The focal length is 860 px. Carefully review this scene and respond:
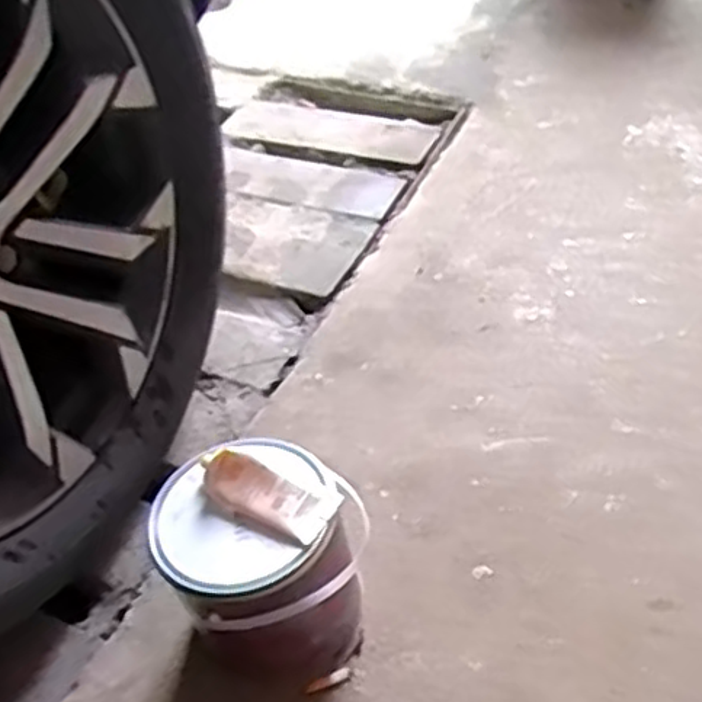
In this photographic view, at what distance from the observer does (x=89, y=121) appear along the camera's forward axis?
84.8 cm

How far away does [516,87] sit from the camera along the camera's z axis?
1540mm

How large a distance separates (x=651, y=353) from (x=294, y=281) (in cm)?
49.6

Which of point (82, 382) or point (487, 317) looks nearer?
point (82, 382)

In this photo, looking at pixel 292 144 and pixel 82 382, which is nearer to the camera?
pixel 82 382

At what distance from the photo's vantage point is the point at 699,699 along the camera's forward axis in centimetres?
70.4

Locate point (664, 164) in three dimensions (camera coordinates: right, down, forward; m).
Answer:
(0.472, -0.277, 1.293)

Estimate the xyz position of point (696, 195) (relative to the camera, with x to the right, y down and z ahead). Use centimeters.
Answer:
(49.7, -22.1, 122.7)

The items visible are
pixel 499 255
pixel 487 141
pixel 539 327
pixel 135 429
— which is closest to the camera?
pixel 135 429

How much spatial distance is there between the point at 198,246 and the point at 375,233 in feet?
1.115

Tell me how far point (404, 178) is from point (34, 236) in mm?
665

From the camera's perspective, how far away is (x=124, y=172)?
90.3cm

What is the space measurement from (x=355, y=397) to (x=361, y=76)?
801mm

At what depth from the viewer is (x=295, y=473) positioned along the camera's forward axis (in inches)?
29.07

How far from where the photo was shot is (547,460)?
924 millimetres

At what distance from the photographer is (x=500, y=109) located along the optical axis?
1480 millimetres

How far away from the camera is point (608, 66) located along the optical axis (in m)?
1.551

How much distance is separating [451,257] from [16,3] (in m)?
0.606

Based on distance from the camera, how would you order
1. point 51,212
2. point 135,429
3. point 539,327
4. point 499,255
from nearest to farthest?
point 51,212, point 135,429, point 539,327, point 499,255

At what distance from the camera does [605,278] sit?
1.128 meters

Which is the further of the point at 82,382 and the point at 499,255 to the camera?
the point at 499,255

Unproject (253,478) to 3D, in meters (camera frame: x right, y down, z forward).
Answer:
(-0.080, 0.109, 0.731)

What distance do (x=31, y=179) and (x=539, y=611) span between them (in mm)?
609
